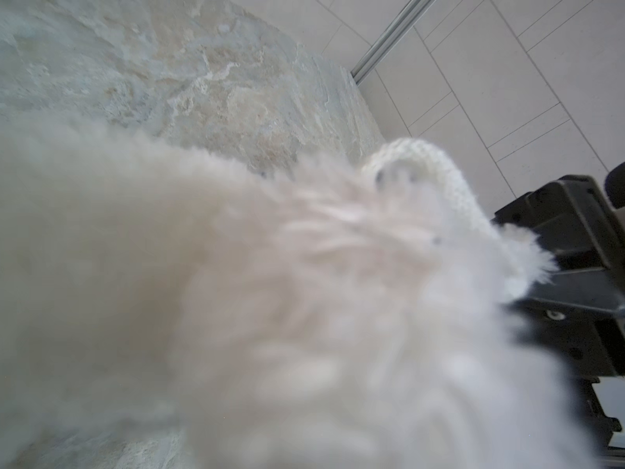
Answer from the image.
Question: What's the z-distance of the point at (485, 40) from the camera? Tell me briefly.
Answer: It's about 654mm away.

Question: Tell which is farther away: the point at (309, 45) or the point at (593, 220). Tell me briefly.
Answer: The point at (309, 45) is deeper.

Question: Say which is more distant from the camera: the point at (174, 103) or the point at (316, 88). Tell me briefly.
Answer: The point at (316, 88) is the more distant one.

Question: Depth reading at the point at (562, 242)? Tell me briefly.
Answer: That's 145mm.

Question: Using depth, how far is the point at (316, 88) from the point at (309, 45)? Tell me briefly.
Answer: approx 176mm

